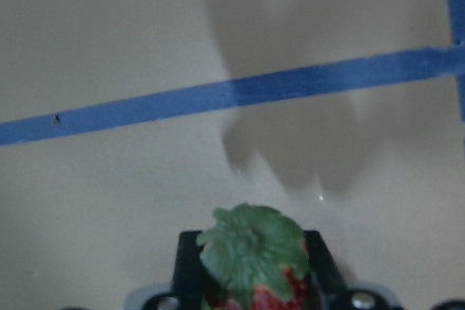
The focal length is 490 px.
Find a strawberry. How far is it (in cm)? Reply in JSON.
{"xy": [255, 255], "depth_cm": 12.9}
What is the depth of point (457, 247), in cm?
16.3
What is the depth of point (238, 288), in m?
0.127
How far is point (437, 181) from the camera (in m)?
0.153
